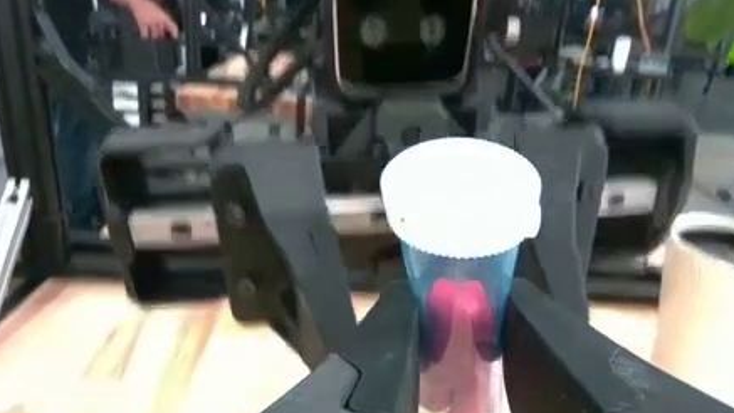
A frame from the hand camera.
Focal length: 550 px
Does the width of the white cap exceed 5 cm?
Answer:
No.
